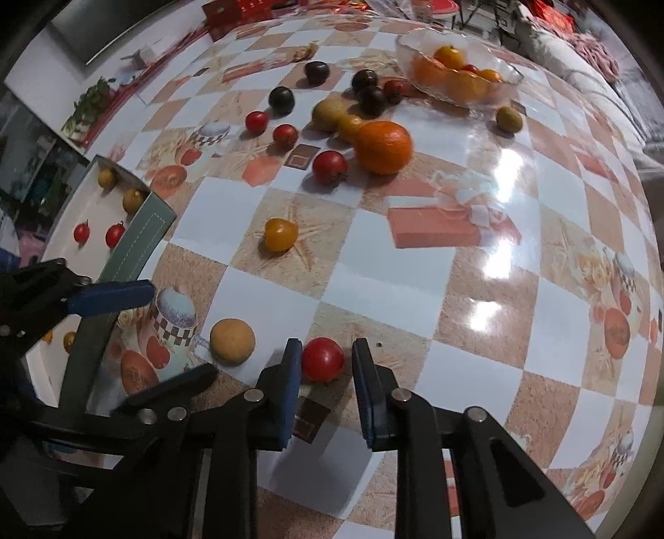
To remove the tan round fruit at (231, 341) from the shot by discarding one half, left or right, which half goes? Left
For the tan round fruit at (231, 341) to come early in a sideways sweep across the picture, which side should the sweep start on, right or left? Left
